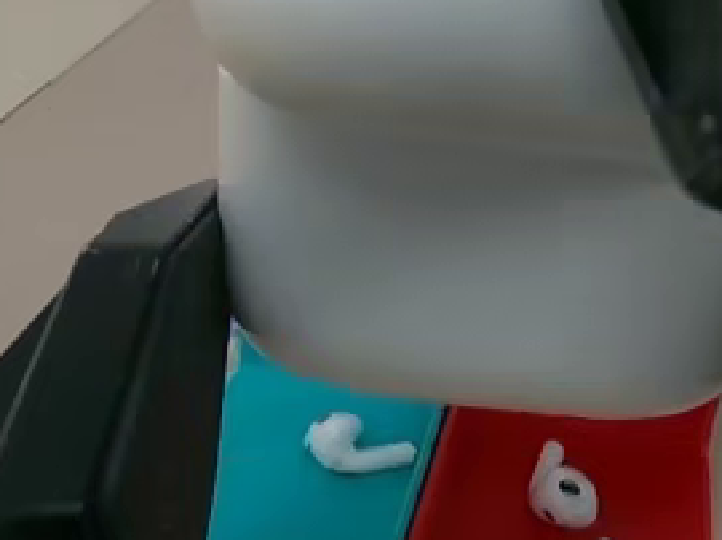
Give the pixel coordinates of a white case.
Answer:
(463, 143)

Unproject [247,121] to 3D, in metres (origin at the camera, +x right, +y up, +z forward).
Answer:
(-0.009, 0.012, 0.085)

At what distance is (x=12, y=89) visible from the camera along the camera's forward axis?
0.566 meters

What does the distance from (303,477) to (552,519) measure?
7.2 cm

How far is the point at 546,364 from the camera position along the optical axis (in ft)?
0.296

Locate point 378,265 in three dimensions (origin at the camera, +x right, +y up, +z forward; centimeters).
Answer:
(0.2, 0.0, 8.8)

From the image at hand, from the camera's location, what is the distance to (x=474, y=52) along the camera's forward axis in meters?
0.069

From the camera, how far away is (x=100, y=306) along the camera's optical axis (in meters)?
0.075

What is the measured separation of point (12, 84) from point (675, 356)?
0.538 m

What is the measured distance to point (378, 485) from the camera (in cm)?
30.8

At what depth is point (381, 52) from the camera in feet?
0.231

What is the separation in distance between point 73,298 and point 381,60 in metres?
0.028

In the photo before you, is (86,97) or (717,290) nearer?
(717,290)

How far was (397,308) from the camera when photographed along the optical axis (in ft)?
0.295

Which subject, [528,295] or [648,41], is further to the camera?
[528,295]

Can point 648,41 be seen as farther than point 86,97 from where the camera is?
No

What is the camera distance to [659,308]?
0.283 feet

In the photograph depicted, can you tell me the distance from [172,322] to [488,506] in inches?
9.58
